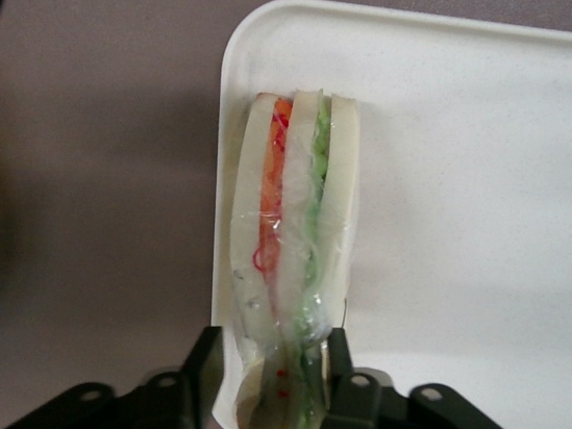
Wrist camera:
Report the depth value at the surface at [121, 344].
27 centimetres.
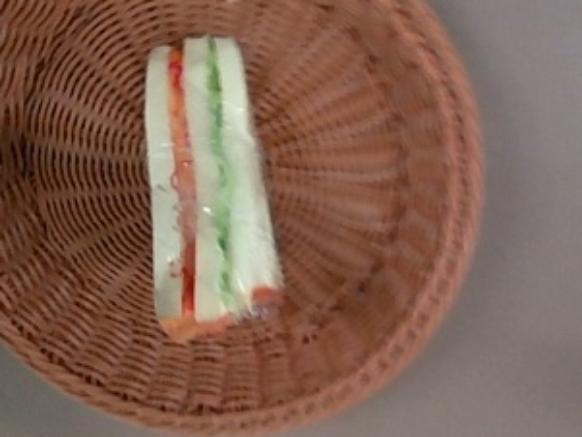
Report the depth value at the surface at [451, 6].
40 centimetres.
